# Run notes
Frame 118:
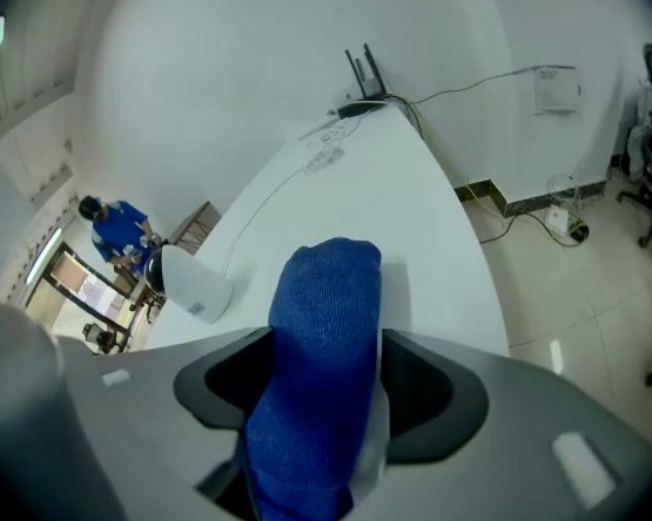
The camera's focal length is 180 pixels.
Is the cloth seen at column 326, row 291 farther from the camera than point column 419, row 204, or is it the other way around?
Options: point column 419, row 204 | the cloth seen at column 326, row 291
point column 419, row 204
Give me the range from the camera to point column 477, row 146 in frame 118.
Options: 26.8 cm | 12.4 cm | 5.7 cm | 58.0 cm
58.0 cm
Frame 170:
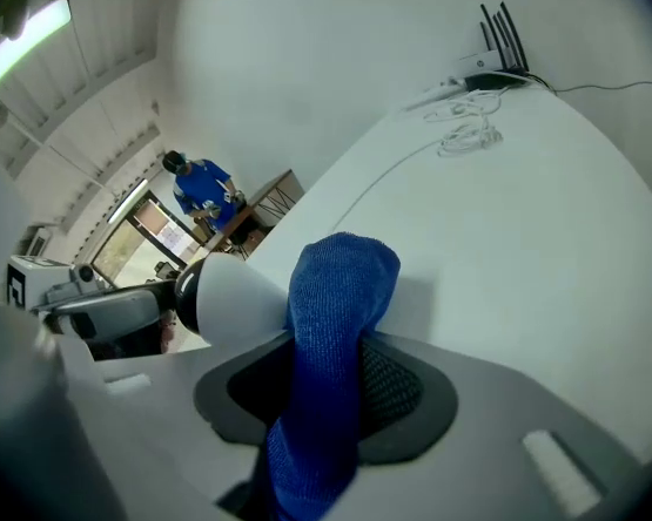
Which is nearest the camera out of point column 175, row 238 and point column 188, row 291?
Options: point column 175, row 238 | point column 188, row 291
point column 188, row 291
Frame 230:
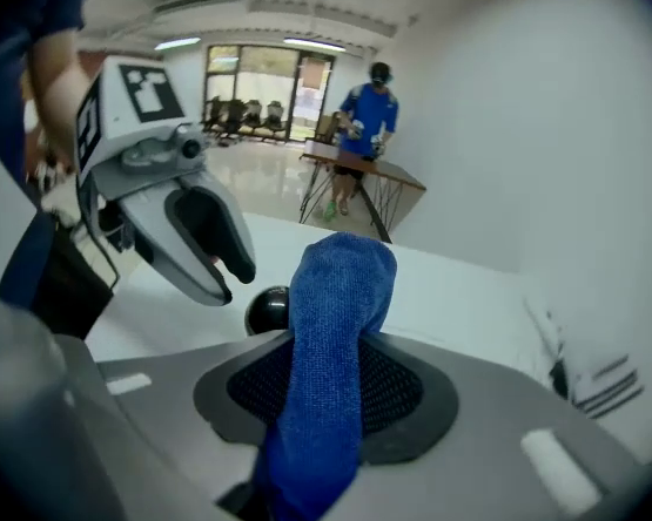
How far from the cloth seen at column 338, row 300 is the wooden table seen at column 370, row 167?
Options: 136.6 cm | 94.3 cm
136.6 cm
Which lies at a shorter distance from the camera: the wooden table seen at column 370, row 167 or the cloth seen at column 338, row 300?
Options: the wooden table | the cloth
the cloth
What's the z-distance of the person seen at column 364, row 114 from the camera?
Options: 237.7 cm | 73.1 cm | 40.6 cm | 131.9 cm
131.9 cm
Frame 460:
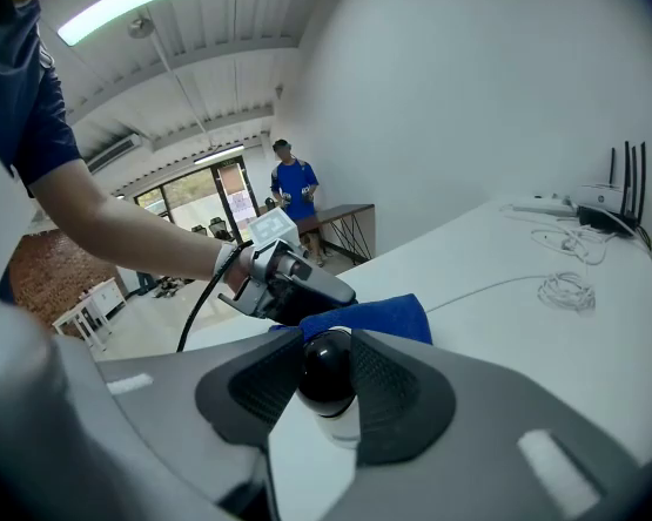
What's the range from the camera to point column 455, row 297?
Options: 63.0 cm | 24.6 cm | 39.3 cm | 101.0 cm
24.6 cm
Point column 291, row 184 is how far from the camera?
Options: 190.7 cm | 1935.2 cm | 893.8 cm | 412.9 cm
190.7 cm
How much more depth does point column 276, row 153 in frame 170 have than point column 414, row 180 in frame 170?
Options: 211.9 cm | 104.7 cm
104.7 cm
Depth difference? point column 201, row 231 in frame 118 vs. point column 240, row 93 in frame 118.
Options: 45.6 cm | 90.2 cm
90.2 cm
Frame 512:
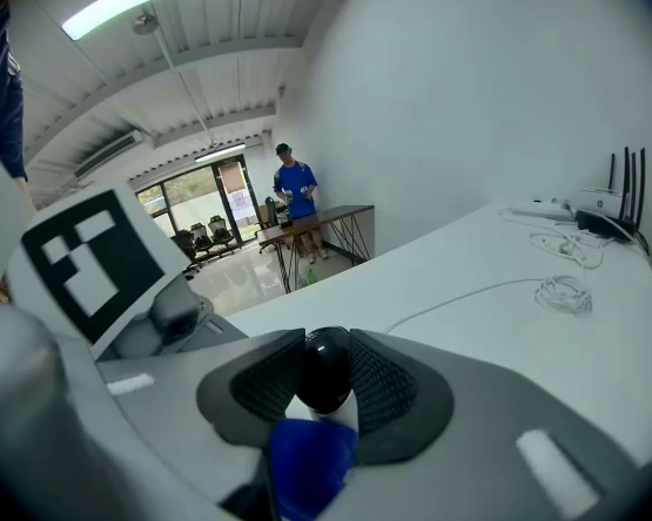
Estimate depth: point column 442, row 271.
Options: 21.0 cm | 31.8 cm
31.8 cm
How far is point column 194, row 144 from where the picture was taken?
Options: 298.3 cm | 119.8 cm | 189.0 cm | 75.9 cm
298.3 cm
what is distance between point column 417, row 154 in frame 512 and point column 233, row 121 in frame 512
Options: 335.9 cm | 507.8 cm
335.9 cm
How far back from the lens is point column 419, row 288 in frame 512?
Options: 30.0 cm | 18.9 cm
30.0 cm
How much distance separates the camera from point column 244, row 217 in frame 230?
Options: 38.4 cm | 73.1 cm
38.4 cm
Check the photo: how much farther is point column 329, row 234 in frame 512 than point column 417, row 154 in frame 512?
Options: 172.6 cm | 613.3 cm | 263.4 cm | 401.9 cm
172.6 cm
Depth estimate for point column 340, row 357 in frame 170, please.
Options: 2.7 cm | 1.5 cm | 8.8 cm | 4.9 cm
8.8 cm
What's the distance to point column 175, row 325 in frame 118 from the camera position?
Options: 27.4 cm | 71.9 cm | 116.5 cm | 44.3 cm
27.4 cm
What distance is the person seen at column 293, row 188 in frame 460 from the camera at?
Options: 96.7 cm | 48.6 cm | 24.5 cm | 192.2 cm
192.2 cm
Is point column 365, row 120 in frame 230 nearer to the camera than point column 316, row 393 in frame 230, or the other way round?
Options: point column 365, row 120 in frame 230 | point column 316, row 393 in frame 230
point column 316, row 393 in frame 230
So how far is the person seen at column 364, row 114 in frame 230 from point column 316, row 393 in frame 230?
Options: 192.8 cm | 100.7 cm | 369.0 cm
192.8 cm
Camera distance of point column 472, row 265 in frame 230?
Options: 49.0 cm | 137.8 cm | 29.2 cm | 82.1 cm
49.0 cm
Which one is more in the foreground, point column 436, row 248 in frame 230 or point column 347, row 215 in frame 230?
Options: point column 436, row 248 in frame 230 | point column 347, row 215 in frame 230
point column 436, row 248 in frame 230
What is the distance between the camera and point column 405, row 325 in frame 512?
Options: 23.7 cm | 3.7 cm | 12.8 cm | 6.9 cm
23.7 cm
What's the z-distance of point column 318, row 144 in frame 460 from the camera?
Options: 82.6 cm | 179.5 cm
179.5 cm
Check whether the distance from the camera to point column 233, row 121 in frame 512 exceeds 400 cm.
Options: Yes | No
No
